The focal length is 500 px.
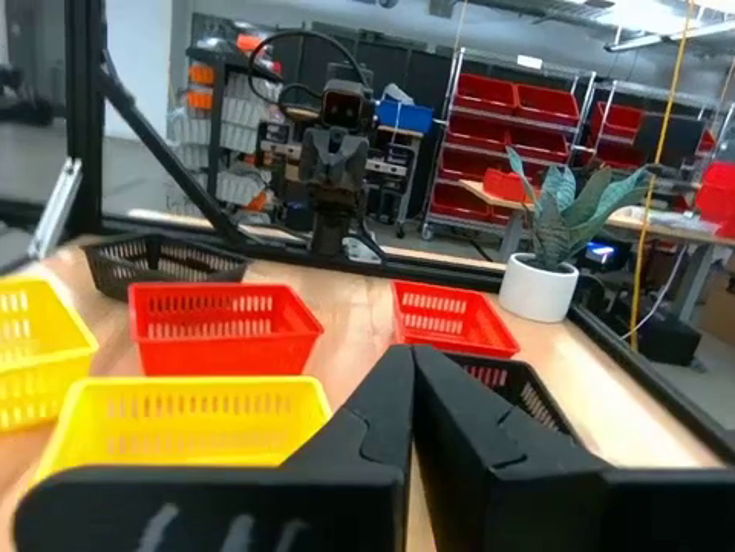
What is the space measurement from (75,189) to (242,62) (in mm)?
2060

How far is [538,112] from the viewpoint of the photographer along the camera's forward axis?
4290 mm

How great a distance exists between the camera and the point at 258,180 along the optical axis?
281.7 centimetres

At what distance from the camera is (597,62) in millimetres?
4412

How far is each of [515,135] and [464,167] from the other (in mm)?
508

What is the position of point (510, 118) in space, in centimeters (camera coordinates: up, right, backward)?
(134.9, 122.9, -428.8)

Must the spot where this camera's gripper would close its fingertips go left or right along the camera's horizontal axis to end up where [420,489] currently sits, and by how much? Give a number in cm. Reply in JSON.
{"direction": "right", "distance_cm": 2.7}

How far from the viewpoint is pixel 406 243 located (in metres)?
4.276

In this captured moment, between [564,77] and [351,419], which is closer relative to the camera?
[351,419]

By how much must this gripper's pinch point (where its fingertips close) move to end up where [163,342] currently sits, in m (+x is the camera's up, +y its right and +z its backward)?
(-0.029, -0.156, -0.246)

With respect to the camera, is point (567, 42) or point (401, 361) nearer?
point (401, 361)

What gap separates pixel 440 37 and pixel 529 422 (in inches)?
190.31

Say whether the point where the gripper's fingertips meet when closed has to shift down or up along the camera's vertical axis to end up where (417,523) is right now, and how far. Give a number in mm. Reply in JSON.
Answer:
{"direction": "down", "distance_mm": 133}

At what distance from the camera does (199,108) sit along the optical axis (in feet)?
8.424

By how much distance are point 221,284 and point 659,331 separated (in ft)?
9.397

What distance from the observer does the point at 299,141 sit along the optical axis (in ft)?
1.861

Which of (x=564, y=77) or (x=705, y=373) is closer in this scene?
(x=705, y=373)

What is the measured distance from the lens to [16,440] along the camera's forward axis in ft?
1.019

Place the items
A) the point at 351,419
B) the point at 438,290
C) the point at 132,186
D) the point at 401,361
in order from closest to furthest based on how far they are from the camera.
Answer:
the point at 351,419 < the point at 401,361 < the point at 438,290 < the point at 132,186

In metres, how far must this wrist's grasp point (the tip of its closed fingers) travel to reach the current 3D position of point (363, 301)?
0.539

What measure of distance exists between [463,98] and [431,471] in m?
4.554

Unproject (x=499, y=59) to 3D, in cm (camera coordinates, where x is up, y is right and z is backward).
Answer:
(189.2, 115.6, -435.2)

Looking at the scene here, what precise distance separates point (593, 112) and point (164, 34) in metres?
3.650

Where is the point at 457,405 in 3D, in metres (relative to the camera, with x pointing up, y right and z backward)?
(-0.019, 0.013, -0.075)

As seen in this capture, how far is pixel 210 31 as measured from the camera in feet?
9.274

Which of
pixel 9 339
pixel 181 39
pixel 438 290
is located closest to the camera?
pixel 9 339

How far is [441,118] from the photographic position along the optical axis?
4413 mm
